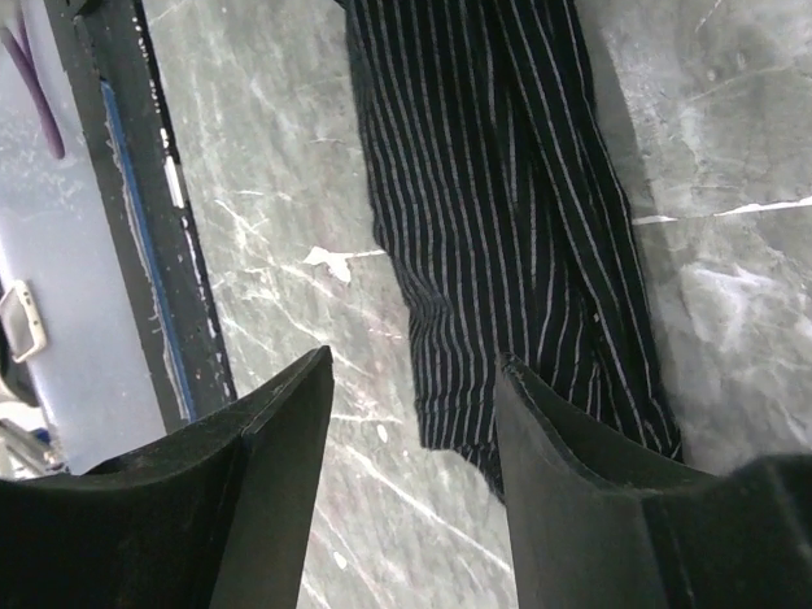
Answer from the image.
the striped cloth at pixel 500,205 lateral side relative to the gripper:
right
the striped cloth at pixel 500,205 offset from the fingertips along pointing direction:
52 millimetres
